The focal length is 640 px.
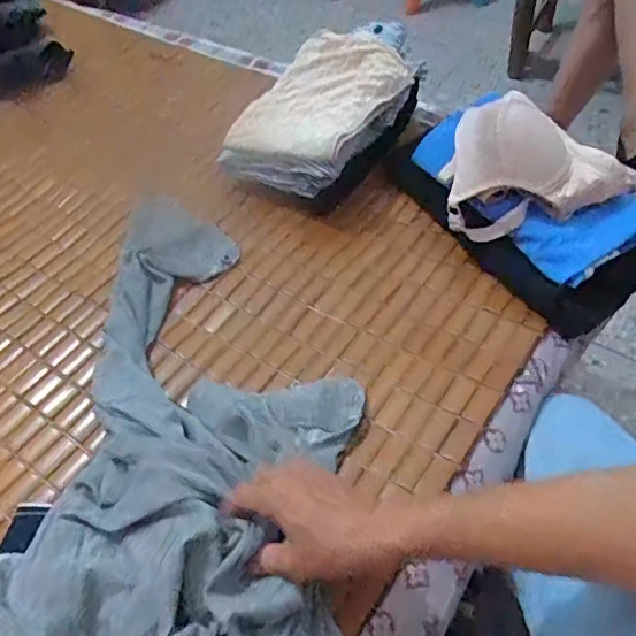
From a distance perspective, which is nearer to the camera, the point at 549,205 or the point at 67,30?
the point at 549,205

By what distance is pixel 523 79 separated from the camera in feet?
5.489

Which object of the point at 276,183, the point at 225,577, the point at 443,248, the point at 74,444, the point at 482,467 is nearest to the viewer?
the point at 225,577

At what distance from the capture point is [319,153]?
72.8 cm

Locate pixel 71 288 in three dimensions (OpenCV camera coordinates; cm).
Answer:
(-28.1, -3.4, 73.4)

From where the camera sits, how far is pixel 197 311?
691mm

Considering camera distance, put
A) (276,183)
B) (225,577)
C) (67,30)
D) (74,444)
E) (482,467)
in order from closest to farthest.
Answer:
(225,577)
(482,467)
(74,444)
(276,183)
(67,30)

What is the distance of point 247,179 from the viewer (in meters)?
0.794

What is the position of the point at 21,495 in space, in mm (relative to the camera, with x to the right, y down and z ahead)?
(-265, 158, 578)

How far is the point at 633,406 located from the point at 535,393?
596 mm

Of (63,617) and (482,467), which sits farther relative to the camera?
(482,467)

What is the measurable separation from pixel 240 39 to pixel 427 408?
210.0 centimetres

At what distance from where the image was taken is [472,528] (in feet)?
1.270

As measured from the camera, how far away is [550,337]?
616mm

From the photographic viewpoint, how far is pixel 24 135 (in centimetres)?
94.6

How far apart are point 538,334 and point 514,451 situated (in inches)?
5.03

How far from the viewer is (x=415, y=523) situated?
1.305 ft

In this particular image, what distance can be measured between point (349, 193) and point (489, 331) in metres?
0.249

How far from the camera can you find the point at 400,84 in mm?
769

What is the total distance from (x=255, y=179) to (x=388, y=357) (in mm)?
300

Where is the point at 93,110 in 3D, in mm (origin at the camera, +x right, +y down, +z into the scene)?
(-340, -314, 970)

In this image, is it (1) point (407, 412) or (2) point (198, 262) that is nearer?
(1) point (407, 412)

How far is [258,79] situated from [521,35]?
86.5cm
